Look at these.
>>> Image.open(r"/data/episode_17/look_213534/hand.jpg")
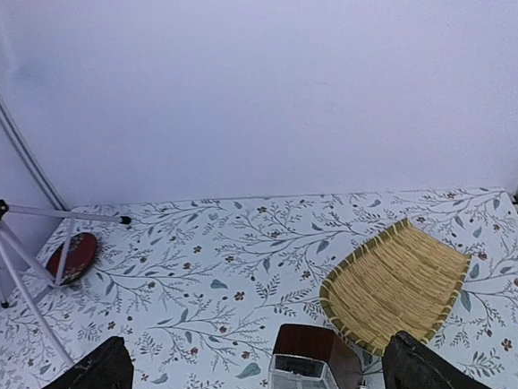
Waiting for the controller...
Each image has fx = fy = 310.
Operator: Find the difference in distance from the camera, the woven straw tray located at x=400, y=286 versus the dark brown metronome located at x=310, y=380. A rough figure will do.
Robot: approximately 22 centimetres
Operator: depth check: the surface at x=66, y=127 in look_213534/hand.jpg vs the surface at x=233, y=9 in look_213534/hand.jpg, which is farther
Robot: the surface at x=66, y=127 in look_213534/hand.jpg
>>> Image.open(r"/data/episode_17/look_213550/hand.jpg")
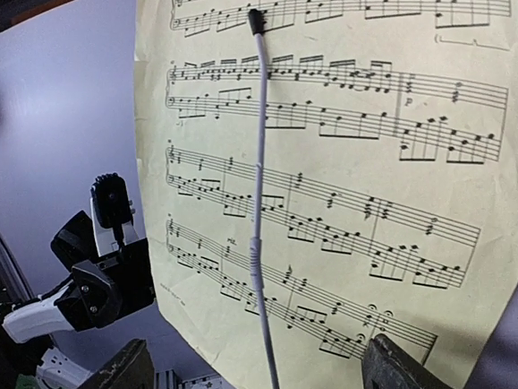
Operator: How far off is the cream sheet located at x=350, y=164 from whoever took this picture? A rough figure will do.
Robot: approximately 11 centimetres
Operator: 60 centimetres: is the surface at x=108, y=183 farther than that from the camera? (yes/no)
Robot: no
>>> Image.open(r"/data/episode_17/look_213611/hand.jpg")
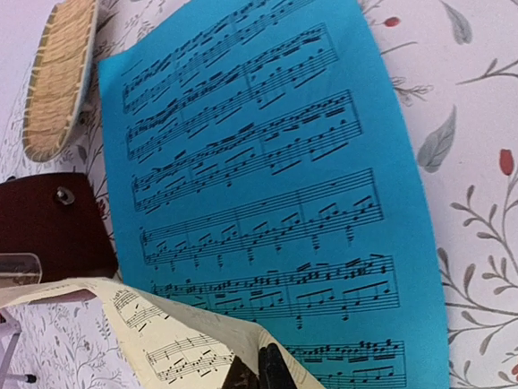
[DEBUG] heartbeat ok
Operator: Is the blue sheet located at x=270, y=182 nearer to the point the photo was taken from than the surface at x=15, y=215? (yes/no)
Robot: yes
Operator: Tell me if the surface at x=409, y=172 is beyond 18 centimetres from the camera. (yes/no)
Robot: no
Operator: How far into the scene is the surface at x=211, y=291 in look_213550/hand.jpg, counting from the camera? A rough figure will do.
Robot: approximately 17 centimetres
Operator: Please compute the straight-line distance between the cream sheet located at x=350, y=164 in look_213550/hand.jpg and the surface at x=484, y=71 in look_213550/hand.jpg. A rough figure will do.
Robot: approximately 6 centimetres
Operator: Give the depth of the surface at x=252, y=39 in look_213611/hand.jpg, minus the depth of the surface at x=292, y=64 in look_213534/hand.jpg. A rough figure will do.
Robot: -27 centimetres
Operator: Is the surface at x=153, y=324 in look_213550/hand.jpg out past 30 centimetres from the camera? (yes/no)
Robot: yes
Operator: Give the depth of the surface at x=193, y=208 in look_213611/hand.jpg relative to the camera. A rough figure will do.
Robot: approximately 18 centimetres
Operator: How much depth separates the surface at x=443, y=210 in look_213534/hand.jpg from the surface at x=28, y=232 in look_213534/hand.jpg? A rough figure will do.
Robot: approximately 23 centimetres
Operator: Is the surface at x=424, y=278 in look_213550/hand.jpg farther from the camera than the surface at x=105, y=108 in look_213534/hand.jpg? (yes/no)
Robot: no
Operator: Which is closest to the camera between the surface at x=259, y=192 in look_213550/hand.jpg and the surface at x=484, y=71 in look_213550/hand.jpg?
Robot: the surface at x=484, y=71 in look_213550/hand.jpg
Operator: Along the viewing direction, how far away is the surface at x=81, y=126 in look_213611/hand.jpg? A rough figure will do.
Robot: approximately 26 centimetres
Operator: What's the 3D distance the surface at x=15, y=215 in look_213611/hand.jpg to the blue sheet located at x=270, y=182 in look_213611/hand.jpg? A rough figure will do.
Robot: approximately 19 centimetres
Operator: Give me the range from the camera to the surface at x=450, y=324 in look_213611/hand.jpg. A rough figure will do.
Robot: approximately 11 centimetres
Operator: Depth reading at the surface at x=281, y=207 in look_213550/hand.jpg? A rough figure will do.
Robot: approximately 13 centimetres
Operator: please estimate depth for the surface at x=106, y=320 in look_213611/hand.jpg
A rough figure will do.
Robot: approximately 24 centimetres
